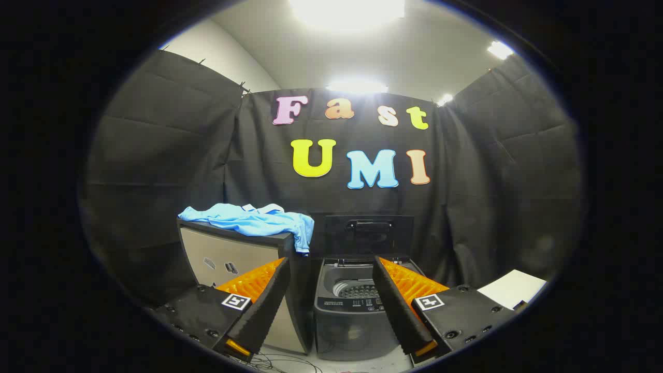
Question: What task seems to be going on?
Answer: The gripper seems to be set up to load laundry into a small washing machine.

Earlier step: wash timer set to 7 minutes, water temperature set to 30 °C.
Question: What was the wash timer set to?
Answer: 7 minutes

Question: Can you see whether the open-lidded washing machine at pixel (351, 316) or the surface at (235, 122) is farther from the camera? Use a full sentence.
Answer: For the open-lidded washing machine at pixel (351, 316) versus the surface at (235, 122), the deeper object is the surface at (235, 122).

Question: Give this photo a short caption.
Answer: Gripper facing a small washer and colourful letters

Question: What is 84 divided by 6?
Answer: 14

Question: Which is closest to the camera between the surface at (280, 83) and the light-blue shirt at pixel (254, 221)? Use a full sentence.
Answer: Out of the surface at (280, 83) and the light-blue shirt at pixel (254, 221), closest to the camera is the light-blue shirt at pixel (254, 221).

Question: What's the straight distance from the surface at (280, 83) over to the cabinet at pixel (232, 261) in inches? A rough figure will do. Use a full sentence.
Answer: Going straight from the surface at (280, 83) to the cabinet at pixel (232, 261) covers 121 in.

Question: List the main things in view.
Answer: Gripper fingers, washing machine, cabinet, blue cloth, colourful letters, black curtains, ceiling lights

